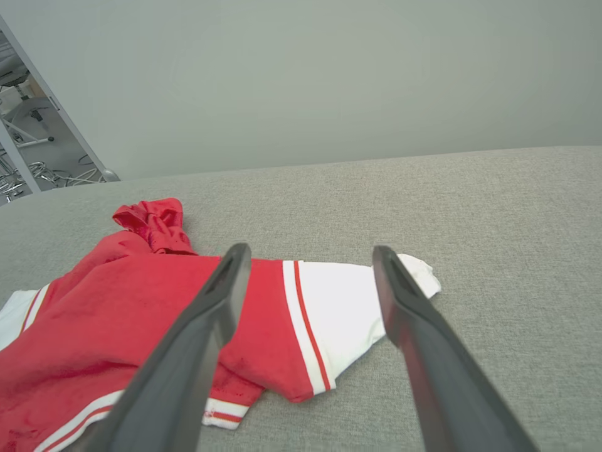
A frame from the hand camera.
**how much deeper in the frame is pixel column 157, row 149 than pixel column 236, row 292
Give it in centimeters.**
about 67.1 cm

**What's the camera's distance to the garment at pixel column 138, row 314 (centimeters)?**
about 21.2 cm

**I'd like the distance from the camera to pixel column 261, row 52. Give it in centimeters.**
about 53.6 cm

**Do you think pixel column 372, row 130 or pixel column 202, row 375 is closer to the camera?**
pixel column 202, row 375

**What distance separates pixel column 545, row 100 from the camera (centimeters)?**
about 48.9 cm

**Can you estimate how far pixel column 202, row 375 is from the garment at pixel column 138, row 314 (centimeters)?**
about 17.4 cm

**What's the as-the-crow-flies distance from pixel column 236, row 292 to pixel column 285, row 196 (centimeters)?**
about 29.6 cm

